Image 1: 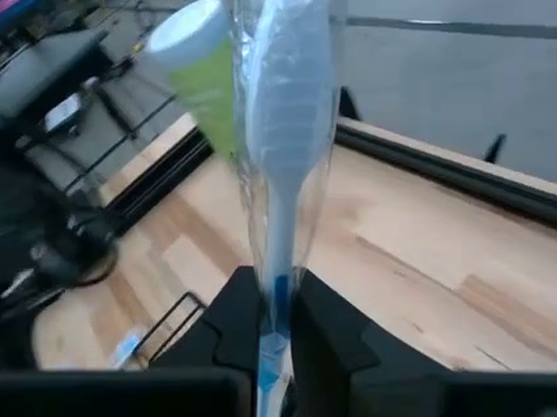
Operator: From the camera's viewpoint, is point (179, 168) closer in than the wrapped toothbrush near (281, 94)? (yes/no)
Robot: No.
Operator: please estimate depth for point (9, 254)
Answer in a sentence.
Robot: Point (9, 254) appears at a camera distance of 29.6 cm.
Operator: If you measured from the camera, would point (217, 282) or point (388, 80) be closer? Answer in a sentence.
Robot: Of point (217, 282) and point (388, 80), the lower depth value goes to point (217, 282).
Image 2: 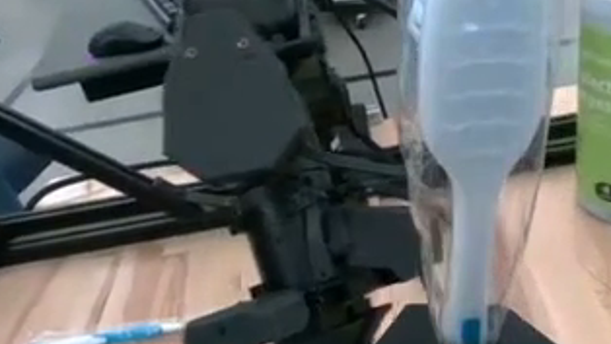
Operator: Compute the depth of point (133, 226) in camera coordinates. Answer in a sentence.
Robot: The scene depth at point (133, 226) is 70.7 cm.
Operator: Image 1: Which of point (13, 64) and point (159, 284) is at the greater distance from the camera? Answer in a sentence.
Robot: When point (13, 64) and point (159, 284) are compared by camera distance, the farther is point (13, 64).
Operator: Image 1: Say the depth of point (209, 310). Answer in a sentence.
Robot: Point (209, 310) lies at roughly 7.8 cm from the camera.
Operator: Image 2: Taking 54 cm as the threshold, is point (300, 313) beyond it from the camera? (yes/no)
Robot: No.
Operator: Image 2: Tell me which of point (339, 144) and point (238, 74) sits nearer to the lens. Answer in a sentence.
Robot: Point (339, 144) and point (238, 74) differ in depth, and the closer of them is point (238, 74).
